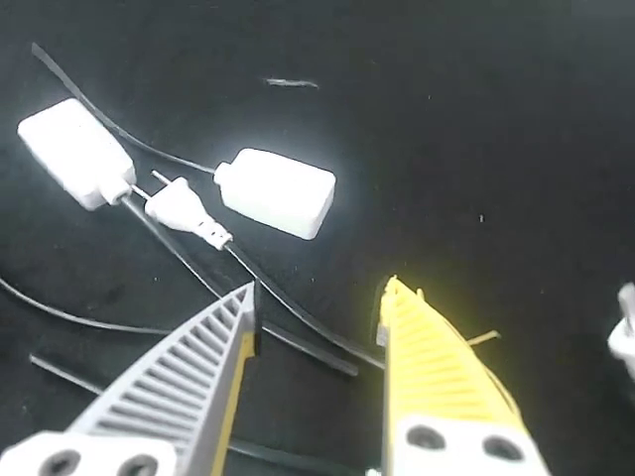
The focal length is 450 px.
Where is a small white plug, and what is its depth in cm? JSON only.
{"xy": [175, 205], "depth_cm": 20.5}
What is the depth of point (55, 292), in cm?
19.1
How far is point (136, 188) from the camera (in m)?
0.212
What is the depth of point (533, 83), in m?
0.300
